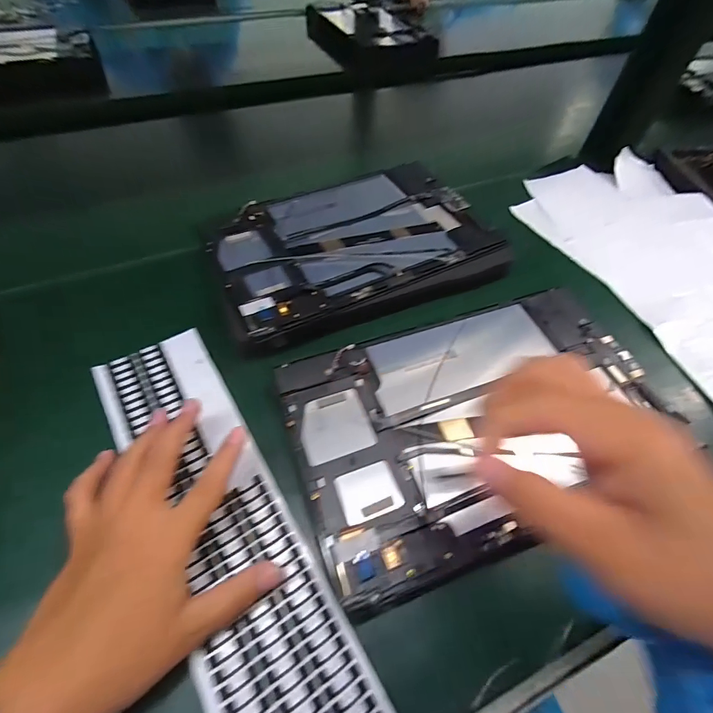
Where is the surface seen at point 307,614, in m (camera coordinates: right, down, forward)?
(-0.026, 0.136, 0.208)

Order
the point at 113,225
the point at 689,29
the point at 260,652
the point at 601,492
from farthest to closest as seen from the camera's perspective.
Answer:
the point at 113,225
the point at 689,29
the point at 260,652
the point at 601,492

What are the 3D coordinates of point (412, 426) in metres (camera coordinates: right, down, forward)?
(0.034, 0.043, 0.242)

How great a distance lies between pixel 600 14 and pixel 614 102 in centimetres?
118.5

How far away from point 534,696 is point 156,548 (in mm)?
198

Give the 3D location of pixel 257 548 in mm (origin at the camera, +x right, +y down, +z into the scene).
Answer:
(-57, 110, 225)

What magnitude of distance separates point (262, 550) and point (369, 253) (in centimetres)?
23.5

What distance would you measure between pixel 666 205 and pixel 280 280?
416 millimetres

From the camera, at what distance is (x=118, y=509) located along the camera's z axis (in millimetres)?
200

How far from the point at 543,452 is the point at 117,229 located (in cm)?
149.5

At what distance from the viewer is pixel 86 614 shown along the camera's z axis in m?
0.170

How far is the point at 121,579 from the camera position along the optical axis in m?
0.177

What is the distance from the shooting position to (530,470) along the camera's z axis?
0.451 feet

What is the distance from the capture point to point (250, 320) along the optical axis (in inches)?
11.25

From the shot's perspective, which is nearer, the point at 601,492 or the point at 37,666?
the point at 601,492

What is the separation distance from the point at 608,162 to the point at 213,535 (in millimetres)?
544

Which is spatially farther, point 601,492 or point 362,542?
point 362,542

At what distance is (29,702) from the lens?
15.2 centimetres

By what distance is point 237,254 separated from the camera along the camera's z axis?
32.9cm

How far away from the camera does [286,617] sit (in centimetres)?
20.7

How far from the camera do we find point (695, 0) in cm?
35.6

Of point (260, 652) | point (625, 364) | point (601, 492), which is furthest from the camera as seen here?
point (625, 364)

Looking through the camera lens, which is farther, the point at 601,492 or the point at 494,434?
the point at 494,434
